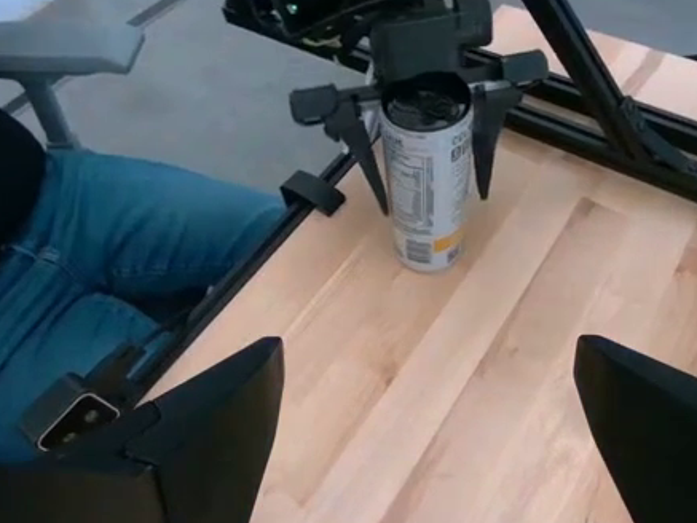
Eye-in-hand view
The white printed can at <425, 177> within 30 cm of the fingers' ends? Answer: yes
